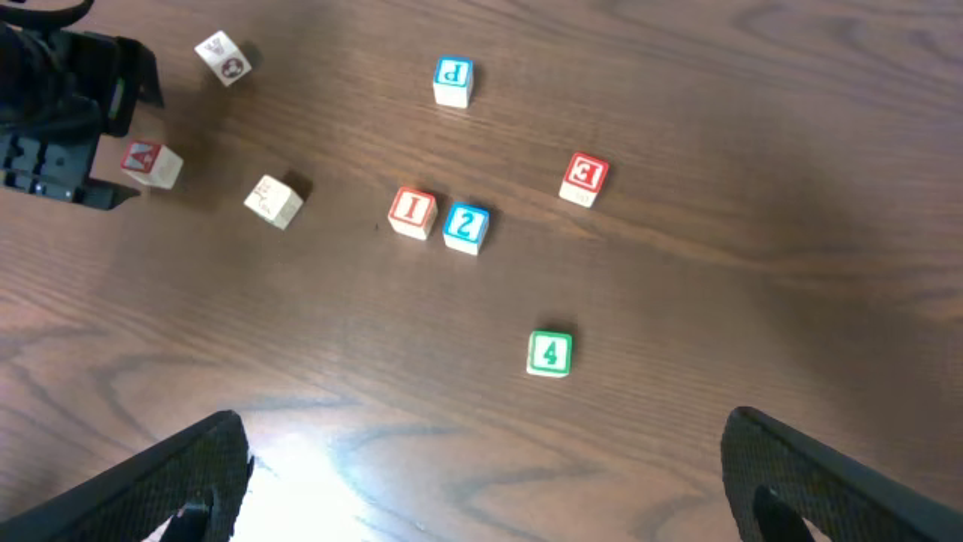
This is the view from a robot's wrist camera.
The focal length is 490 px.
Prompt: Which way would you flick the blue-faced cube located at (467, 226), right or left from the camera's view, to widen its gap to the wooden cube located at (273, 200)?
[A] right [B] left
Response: A

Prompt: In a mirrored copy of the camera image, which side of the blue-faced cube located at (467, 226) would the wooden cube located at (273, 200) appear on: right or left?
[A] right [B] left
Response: A

